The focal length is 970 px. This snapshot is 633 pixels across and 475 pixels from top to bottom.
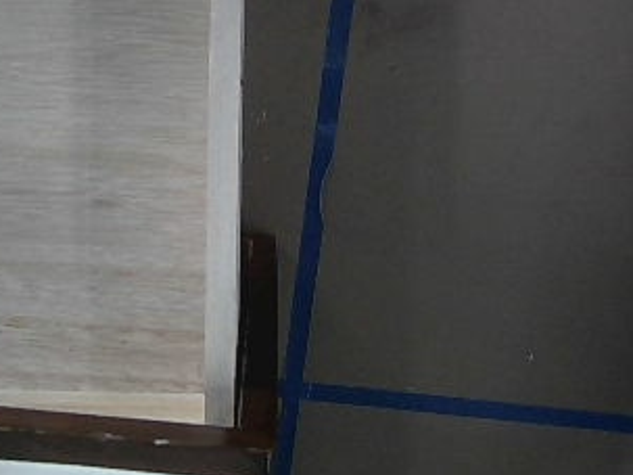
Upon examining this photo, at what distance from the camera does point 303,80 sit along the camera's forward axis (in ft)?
1.452

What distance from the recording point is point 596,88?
448mm

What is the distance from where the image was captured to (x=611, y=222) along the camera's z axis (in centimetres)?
46.7

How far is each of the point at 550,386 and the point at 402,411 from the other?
0.074 meters

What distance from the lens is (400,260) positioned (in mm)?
470

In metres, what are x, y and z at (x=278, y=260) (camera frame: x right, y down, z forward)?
(-0.018, 0.011, 0.469)

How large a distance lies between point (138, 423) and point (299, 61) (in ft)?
0.705

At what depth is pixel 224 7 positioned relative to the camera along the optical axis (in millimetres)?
285

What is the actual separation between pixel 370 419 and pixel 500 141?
0.502 ft

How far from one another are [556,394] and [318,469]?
4.93 inches

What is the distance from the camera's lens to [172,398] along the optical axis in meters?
0.341

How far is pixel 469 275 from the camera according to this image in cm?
47.3

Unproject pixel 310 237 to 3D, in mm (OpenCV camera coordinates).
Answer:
(-3, 0, 465)

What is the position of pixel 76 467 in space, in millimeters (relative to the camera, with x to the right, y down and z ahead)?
(-67, 64, 265)

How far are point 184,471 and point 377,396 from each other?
0.757 feet

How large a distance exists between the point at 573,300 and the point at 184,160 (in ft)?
0.752

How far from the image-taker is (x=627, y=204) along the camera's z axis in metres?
0.465

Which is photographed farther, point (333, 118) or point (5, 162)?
point (333, 118)

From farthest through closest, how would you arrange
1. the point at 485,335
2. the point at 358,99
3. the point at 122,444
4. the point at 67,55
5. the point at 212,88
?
the point at 485,335
the point at 358,99
the point at 67,55
the point at 212,88
the point at 122,444

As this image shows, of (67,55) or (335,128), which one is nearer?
(67,55)

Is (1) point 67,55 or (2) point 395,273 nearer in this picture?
(1) point 67,55

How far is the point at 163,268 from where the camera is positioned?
0.339 meters

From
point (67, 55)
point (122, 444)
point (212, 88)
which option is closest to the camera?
point (122, 444)
